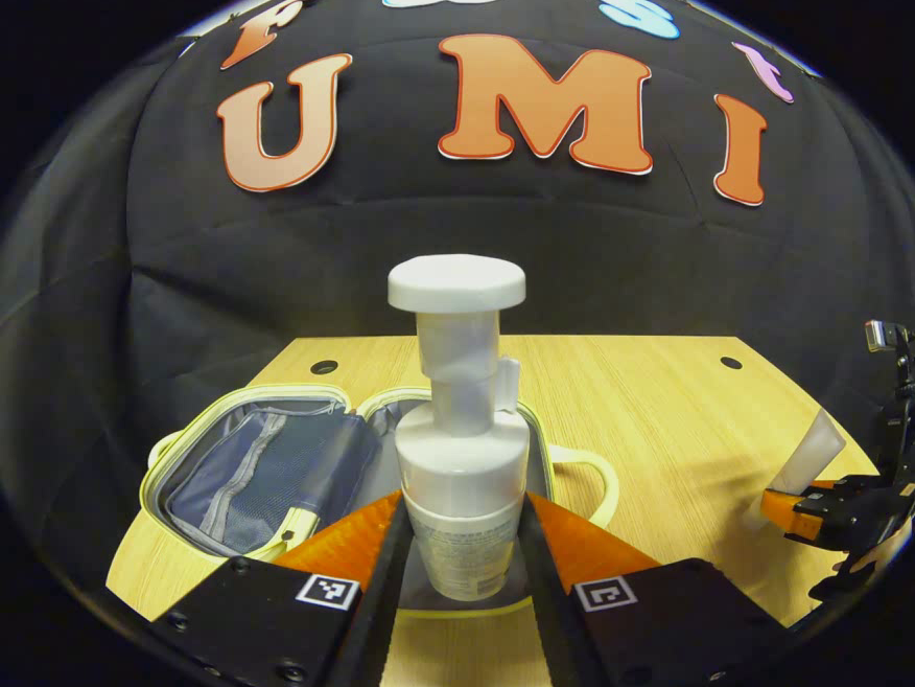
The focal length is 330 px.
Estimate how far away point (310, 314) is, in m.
0.673
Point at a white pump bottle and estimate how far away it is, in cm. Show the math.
Location: (461, 435)
Edge pixels: (396, 430), (528, 425)
Span in the image = √((528 - 396)² + (430 - 425)²) = 132 px
True span ≈ 4.4 cm
Distance = focal length × true span / span in the image = 330 × 4.4 / 132 = 11.0 cm
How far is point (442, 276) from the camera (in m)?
0.080
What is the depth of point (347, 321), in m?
0.689
